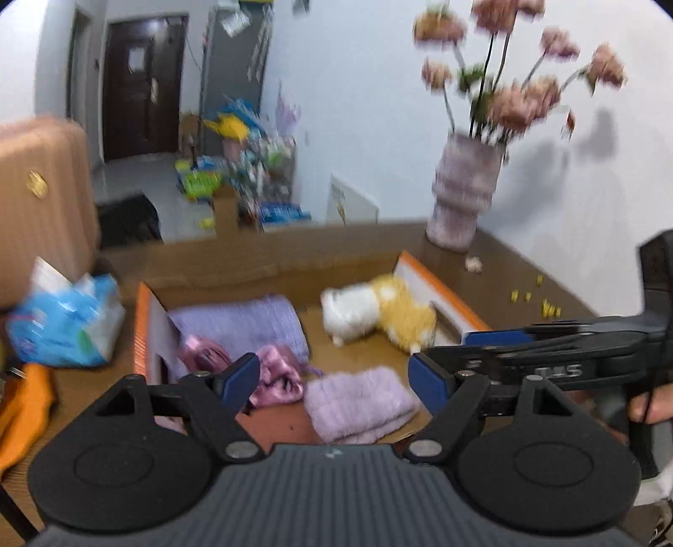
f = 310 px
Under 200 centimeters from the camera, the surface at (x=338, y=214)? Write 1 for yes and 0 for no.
1

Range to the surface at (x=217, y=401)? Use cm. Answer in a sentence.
It's about 8.0 centimeters away.

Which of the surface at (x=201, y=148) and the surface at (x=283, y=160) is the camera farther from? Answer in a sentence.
The surface at (x=201, y=148) lies farther out.

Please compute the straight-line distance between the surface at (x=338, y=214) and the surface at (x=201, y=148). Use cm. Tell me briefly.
Estimated: 192.7 centimeters.

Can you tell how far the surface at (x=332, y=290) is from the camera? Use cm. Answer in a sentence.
I'd say 39.6 centimeters.

